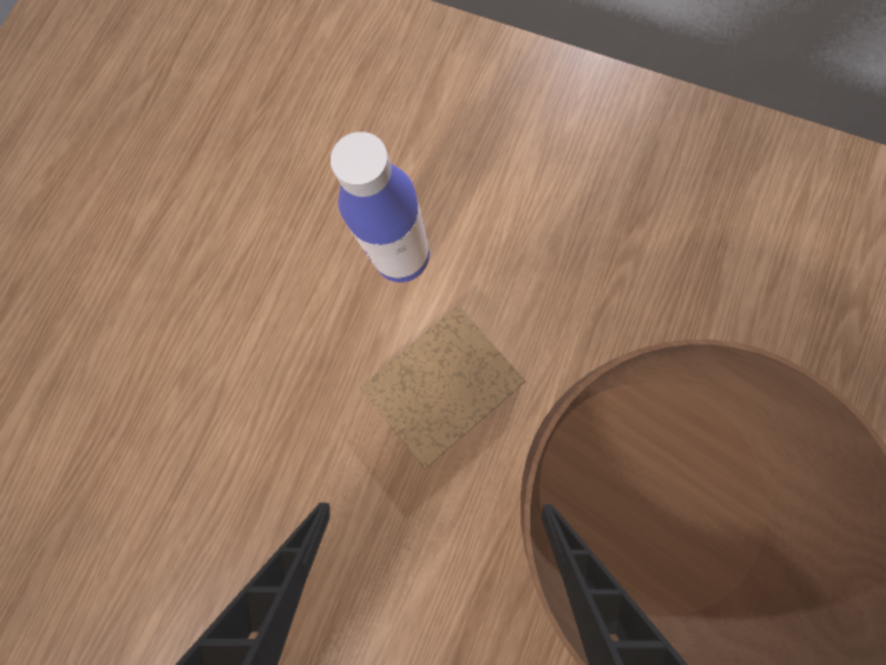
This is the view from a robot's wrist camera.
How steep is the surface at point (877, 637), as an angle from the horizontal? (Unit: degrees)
89
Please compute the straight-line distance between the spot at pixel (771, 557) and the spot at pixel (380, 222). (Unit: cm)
35.9
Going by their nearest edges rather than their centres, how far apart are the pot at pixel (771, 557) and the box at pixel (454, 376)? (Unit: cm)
2.9
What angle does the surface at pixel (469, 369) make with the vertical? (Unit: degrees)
90
